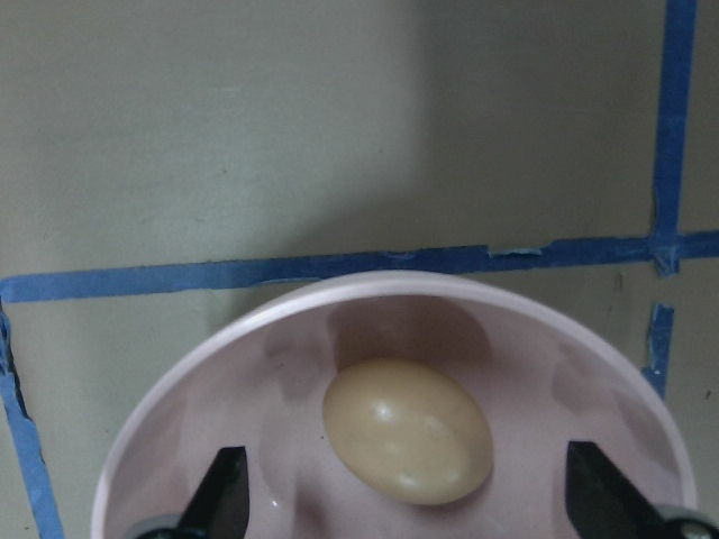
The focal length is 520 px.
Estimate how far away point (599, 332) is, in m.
0.191
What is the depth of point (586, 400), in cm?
15.6
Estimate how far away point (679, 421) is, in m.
0.202
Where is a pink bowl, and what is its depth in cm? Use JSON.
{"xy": [528, 349], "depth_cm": 17.0}
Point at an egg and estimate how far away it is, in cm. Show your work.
Location: (407, 430)
Opposite edges: (327, 391), (490, 472)
Size in pixels = √((490 - 327)² + (472 - 391)²) = 182 px
Real size ≈ 5.8 cm
Distance from the camera = focal length × real size / size in pixels = 520 × 5.8 / 182 = 16.6 cm
